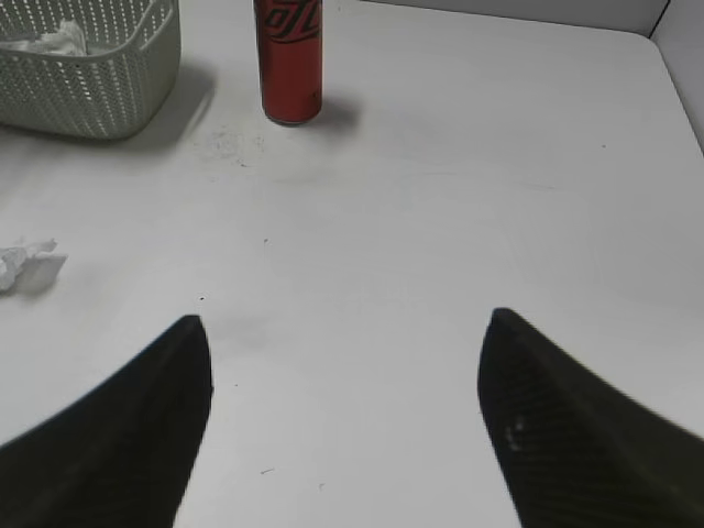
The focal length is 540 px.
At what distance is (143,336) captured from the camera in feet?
1.11

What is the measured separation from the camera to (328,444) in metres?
0.30

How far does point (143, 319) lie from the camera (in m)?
0.35

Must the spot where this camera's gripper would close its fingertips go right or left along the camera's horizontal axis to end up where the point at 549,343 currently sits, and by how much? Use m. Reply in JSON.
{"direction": "right", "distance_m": 0.038}

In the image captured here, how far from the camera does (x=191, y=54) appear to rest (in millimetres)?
539

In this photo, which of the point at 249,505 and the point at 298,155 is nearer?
the point at 249,505

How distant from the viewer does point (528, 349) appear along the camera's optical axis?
9.9cm

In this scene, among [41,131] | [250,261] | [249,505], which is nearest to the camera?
[249,505]

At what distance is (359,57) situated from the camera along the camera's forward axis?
550mm

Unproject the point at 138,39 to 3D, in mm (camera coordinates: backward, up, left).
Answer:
(-394, 148, 157)

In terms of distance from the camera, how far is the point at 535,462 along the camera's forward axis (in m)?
0.09

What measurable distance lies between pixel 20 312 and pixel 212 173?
166mm

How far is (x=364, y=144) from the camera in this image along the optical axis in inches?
18.30

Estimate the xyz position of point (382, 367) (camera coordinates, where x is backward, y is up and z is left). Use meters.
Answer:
(-0.332, -0.076, -0.017)

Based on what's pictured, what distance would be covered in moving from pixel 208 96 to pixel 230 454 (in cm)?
32.8

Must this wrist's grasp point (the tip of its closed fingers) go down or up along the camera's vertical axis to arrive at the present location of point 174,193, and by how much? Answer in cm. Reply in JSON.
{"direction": "up", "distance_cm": 6.5}

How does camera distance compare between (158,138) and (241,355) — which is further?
(158,138)

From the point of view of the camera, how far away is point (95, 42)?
1.694 feet

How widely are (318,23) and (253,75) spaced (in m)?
0.12

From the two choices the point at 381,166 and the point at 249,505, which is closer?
the point at 249,505

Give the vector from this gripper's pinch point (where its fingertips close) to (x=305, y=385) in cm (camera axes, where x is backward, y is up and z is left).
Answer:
(-20.1, -5.9, 2.8)

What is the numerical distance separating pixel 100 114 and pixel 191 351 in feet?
1.22

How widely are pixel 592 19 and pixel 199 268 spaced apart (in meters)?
0.51

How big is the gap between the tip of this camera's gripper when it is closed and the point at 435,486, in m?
0.20

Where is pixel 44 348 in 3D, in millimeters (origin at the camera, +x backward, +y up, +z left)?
(-330, -63, 188)

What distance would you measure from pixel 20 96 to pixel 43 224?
99 mm

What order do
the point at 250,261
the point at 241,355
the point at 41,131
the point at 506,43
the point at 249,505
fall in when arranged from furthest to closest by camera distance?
the point at 506,43 → the point at 41,131 → the point at 250,261 → the point at 241,355 → the point at 249,505
